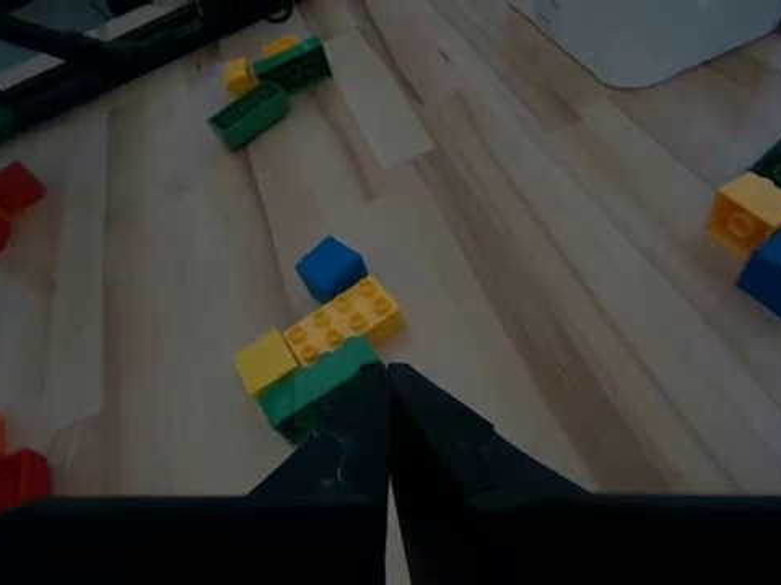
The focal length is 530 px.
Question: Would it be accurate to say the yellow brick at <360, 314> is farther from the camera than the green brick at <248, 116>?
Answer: no

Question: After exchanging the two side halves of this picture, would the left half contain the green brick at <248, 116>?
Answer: no

